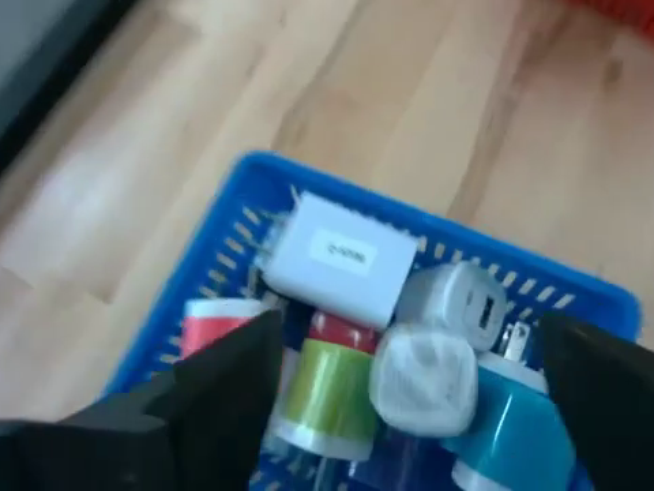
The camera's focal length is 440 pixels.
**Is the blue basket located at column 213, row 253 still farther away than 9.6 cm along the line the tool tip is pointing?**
No

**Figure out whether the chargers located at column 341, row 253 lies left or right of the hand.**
I'd say left.

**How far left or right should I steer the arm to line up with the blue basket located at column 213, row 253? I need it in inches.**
2.8 in to the left or so.

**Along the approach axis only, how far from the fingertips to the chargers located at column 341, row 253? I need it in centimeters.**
That'd be 5.2 cm.

